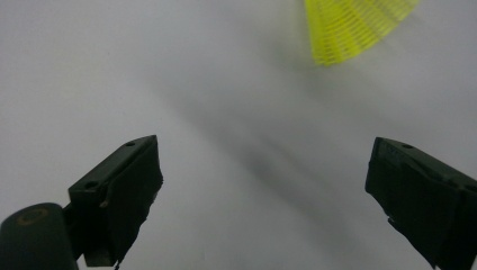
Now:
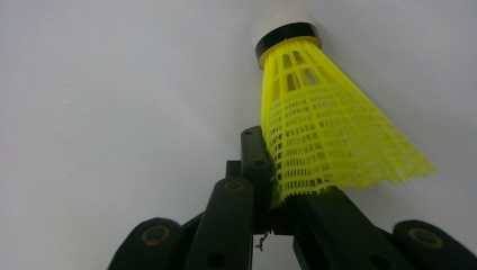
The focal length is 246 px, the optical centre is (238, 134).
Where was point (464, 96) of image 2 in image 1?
out of view
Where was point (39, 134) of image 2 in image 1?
[137, 40]
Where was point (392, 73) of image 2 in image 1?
out of view
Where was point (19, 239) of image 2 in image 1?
[122, 120]
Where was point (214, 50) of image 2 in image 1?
out of view
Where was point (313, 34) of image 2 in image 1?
out of view
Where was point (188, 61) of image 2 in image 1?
out of view
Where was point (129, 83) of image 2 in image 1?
out of view
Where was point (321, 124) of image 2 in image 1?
out of view
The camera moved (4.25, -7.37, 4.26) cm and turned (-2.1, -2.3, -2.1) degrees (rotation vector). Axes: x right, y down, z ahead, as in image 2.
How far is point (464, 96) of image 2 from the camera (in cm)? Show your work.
In image 1: out of view, so can't triangulate
Depth by eye ≈ 10.8 cm
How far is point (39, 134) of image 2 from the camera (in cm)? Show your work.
In image 1: (137, 40)
Lens distortion: small
With the camera's turn undone = (137, 40) rotated by (2.1, 2.3, 2.1) degrees = (151, 28)
Shift in x = 151 − 39 = 112 px
Pixels from centre = 151 − 238 = -87 px
Depth = (focal length × move right − pixels from centre × move ahead) / shift = (246 × 4.25 − (-87) × 4.26) / 112 = (1045.5 − (-370.62)) / 112 = 1416.12 / 112 = 12.6 cm
